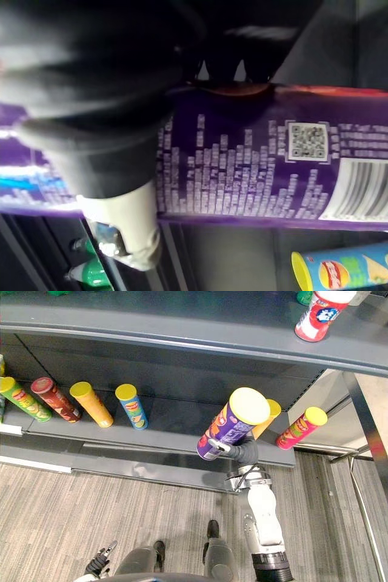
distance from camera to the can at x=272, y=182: 73mm
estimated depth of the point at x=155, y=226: 75mm
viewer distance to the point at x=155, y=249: 77mm
